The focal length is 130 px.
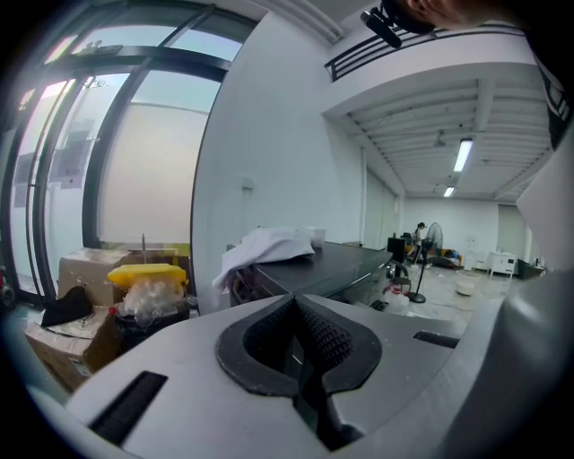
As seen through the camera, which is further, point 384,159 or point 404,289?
point 384,159

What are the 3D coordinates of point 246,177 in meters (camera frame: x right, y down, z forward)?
(-0.344, -0.399, 0.988)

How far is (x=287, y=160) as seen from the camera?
1196mm

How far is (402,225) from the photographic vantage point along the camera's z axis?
4638 millimetres

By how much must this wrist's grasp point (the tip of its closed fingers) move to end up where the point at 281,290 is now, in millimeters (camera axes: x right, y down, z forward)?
(-21, 35, 74)

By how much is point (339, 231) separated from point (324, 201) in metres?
0.520

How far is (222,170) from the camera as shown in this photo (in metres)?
0.877

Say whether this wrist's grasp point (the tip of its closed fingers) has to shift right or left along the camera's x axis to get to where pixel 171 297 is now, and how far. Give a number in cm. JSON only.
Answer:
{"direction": "left", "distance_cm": 59.5}

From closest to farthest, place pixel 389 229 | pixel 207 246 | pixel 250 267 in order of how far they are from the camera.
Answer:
pixel 250 267 → pixel 207 246 → pixel 389 229

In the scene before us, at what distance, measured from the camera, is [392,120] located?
1.453 metres

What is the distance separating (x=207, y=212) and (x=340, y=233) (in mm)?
1602

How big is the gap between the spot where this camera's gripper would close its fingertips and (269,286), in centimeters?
11.3

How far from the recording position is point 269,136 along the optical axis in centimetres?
105.7

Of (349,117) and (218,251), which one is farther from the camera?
(349,117)

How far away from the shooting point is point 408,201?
4549 mm

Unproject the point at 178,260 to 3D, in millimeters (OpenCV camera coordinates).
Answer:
(-1073, 301, 1075)

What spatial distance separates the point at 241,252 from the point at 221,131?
98.5 cm

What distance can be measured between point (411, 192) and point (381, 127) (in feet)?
14.649

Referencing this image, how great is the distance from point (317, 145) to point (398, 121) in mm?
1516

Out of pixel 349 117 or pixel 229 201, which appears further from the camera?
pixel 349 117

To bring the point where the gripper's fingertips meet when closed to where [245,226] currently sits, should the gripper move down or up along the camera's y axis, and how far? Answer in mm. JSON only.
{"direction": "up", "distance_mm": 75}

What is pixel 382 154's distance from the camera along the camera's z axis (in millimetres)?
2497

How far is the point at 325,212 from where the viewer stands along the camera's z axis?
5.176 ft

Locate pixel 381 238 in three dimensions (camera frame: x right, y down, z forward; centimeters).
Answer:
(262.1, 28.1, 348.3)

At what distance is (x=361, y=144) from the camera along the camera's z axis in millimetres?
2062

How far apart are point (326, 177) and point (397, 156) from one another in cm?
242.2

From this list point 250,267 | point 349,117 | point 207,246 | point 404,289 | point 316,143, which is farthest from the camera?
point 404,289
